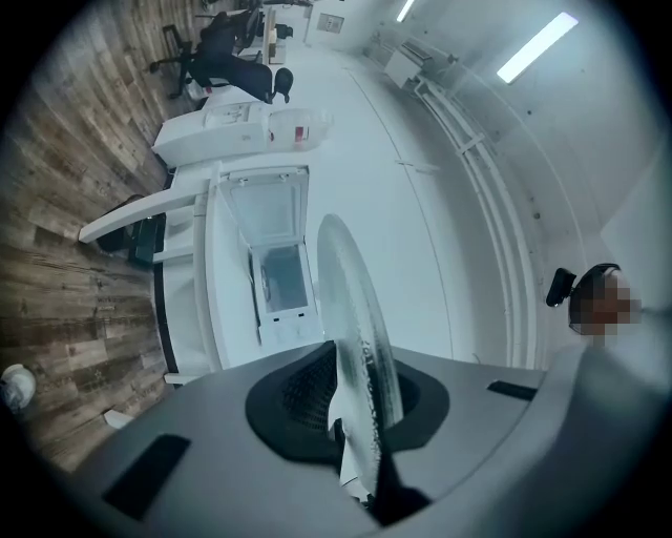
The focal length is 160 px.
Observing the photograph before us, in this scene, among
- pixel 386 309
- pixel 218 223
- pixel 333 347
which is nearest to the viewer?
pixel 333 347

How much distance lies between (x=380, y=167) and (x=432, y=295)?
130.1 centimetres

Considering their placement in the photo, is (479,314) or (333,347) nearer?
(333,347)

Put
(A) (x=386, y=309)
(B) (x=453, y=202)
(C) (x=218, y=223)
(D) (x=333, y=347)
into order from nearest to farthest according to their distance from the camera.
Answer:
(D) (x=333, y=347) < (C) (x=218, y=223) < (A) (x=386, y=309) < (B) (x=453, y=202)

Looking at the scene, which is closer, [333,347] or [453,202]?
[333,347]

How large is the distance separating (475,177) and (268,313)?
2237 mm

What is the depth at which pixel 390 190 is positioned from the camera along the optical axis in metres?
1.349

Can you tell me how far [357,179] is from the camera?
1.284 metres

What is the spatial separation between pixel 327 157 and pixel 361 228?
0.759m

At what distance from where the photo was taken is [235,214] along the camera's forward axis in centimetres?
44.8

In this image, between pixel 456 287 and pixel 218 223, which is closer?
pixel 218 223

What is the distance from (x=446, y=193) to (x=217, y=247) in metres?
2.216

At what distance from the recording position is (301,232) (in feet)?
2.153

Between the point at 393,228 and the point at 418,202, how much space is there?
503 millimetres

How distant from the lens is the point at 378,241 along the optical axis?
46.88 inches

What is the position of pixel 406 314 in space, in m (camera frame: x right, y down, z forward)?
(0.520, 0.363, 1.118)

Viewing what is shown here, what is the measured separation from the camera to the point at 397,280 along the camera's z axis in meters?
1.162

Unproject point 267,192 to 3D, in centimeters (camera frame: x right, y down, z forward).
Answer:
(-20.4, -21.4, 41.2)

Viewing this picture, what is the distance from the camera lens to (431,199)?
1490mm

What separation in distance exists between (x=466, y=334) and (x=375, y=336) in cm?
184.3

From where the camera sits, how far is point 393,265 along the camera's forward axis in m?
1.180

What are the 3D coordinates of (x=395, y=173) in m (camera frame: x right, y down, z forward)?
(0.582, -0.947, 1.430)

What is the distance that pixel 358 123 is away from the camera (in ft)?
4.985
